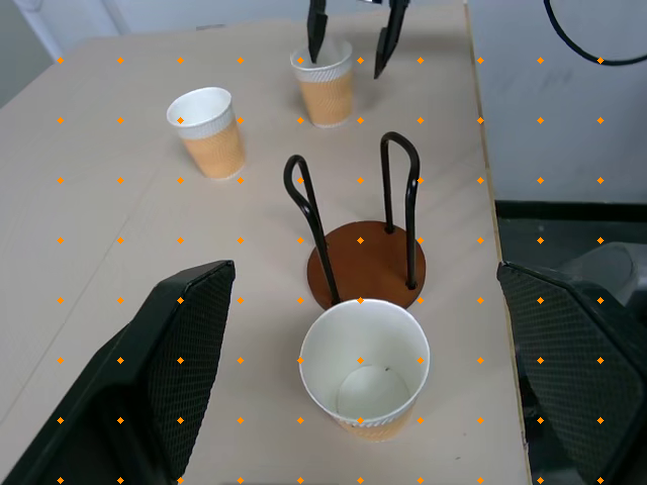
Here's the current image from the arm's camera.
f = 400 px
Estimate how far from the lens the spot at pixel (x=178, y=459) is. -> Maybe 71 millimetres.
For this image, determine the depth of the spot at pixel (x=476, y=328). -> It's 314 millimetres away.
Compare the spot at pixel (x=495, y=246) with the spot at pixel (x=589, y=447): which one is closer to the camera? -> The spot at pixel (x=589, y=447) is the nearer one.
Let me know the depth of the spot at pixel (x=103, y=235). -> That's 451 millimetres.
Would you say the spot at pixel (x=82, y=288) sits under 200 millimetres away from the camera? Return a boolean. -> False
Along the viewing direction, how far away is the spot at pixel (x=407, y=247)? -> I'd estimate 298 millimetres.
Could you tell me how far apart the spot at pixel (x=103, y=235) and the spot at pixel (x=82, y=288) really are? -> That's roughly 70 millimetres.
